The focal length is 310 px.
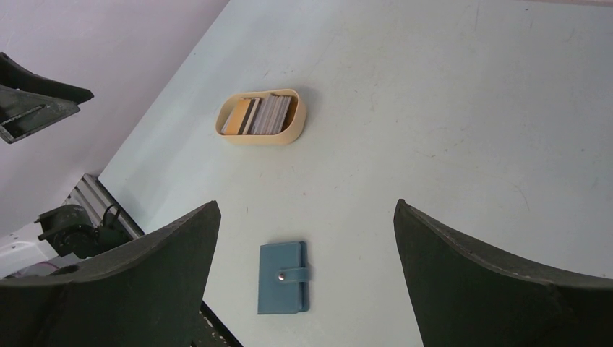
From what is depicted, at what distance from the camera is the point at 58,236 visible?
1.789 ft

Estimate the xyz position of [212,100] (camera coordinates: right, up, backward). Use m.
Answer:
(-0.230, 0.175, -0.743)

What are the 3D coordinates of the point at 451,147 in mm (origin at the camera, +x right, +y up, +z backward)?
(209, 38, -457)

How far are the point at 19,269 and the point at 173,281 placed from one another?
2.146 ft

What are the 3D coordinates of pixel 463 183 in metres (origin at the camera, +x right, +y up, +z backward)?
(0.213, -0.014, -0.430)

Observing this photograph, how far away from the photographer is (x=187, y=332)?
11.0 cm

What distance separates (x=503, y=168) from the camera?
416mm

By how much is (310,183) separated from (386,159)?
133mm

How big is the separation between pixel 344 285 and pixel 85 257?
1.645 ft

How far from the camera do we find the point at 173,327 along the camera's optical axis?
3.86 inches

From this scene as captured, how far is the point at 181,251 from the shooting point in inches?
4.05

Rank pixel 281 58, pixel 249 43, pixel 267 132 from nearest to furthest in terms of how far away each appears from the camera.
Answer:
pixel 267 132 → pixel 281 58 → pixel 249 43

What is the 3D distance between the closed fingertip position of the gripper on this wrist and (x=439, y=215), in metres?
0.33

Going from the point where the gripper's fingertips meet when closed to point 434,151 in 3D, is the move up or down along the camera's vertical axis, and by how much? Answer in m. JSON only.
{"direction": "up", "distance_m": 0.050}

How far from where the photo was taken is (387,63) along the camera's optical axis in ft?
1.86

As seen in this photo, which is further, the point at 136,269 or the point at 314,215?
the point at 314,215

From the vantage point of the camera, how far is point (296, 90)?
2.091ft

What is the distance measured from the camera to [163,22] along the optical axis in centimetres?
84.2

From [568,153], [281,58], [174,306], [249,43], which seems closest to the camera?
[174,306]

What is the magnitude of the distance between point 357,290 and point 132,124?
796 millimetres

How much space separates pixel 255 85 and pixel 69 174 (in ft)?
1.88

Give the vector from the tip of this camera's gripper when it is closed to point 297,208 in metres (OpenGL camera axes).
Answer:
(-0.018, -0.042, -0.377)

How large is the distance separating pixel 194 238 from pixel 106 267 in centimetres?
4.3

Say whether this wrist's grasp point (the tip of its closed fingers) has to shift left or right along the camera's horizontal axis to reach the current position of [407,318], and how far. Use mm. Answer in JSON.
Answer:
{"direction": "right", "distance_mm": 126}

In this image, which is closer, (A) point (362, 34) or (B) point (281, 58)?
(A) point (362, 34)

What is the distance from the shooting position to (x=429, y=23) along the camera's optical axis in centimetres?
56.3

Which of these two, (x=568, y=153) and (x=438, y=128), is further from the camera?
(x=438, y=128)
